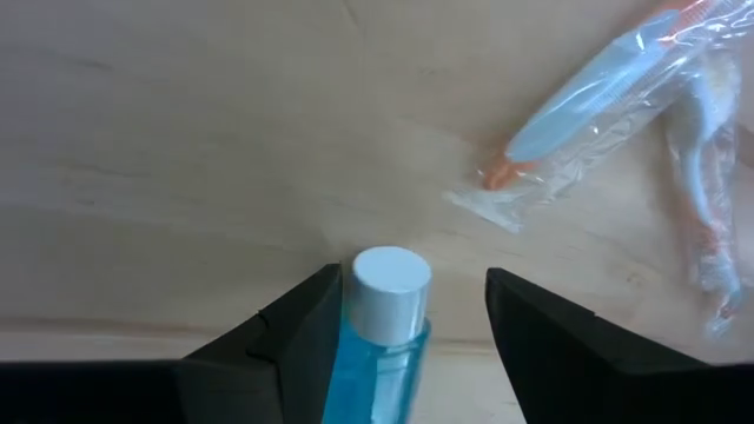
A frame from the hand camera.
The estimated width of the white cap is 0.022 m.
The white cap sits 0.109 m from the camera.
